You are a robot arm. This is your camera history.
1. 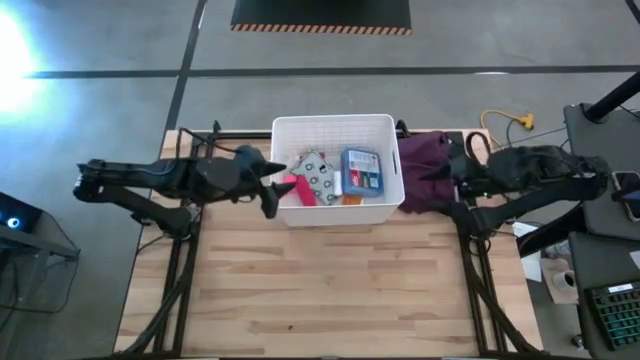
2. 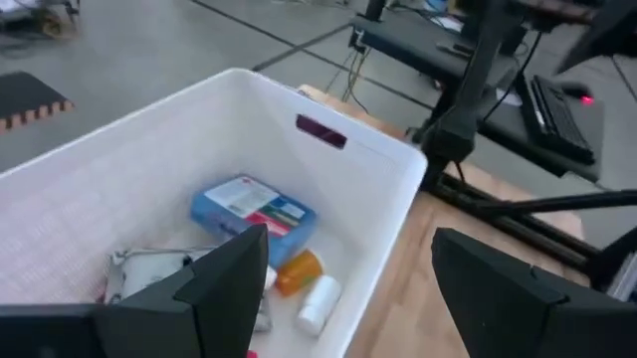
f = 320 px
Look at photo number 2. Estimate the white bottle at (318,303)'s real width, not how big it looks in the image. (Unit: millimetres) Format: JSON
{"estimate_mm": 35}

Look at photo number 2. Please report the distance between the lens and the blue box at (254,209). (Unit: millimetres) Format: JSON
{"estimate_mm": 461}

